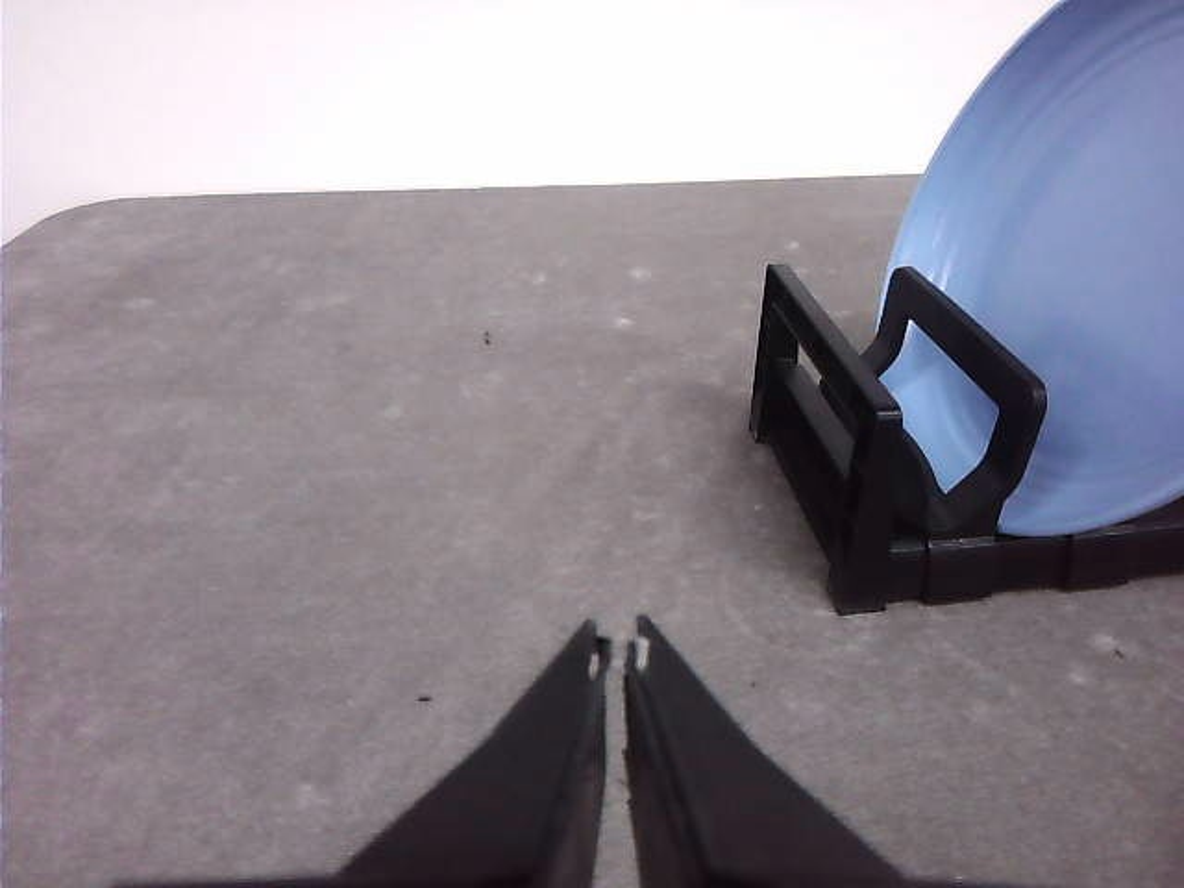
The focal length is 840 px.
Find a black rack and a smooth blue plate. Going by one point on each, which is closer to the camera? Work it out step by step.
Black rack: pixel (901, 537), depth ≈ 28.2 cm
Smooth blue plate: pixel (1046, 211), depth ≈ 32.8 cm
Depths: 28.2 < 32.8
Closer: black rack
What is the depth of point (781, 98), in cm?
68.0
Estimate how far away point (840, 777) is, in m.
0.232
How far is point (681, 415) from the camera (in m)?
0.393
